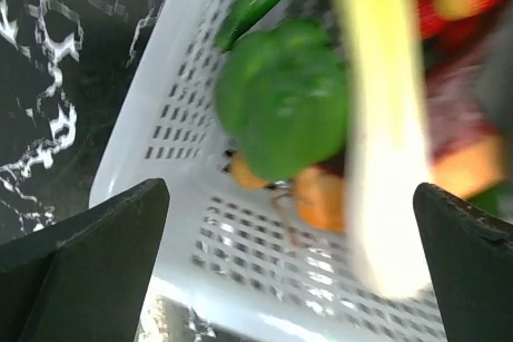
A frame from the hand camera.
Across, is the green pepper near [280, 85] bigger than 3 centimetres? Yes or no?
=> Yes.
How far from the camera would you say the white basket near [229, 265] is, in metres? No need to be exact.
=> 0.20 metres.
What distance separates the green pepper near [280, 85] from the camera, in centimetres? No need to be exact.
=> 21 centimetres.
